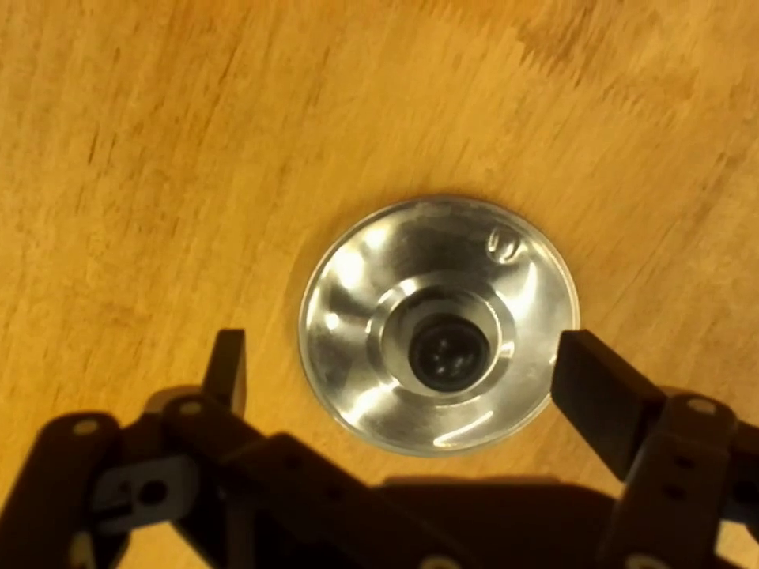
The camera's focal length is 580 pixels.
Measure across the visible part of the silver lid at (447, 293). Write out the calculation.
Real span ≈ 9.3 cm
Endpoints: (384, 447), (485, 202)
Apparent span = √((485 − 384)² + (447 − 202)²) = 265 px
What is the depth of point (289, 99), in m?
0.188
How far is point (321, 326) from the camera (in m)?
0.199
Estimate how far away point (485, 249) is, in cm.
18.8
